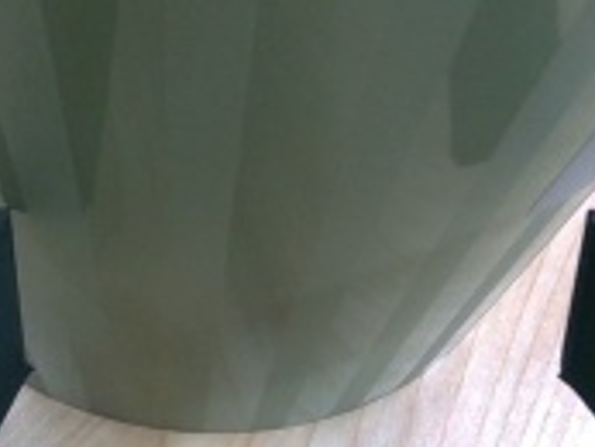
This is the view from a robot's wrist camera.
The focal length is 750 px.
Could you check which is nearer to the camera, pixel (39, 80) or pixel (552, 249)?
pixel (39, 80)

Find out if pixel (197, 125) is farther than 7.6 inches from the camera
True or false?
false

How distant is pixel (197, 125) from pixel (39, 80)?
0.8 inches

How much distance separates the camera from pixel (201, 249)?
4.2 inches

